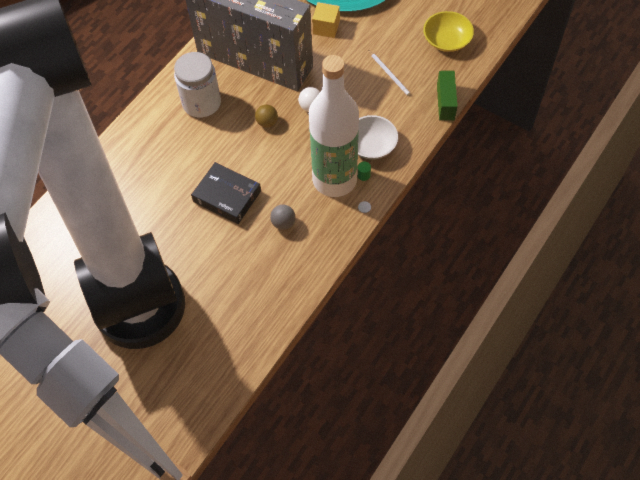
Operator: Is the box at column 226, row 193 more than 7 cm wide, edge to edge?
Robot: Yes
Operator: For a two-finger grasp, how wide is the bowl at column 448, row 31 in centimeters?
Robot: 8 cm
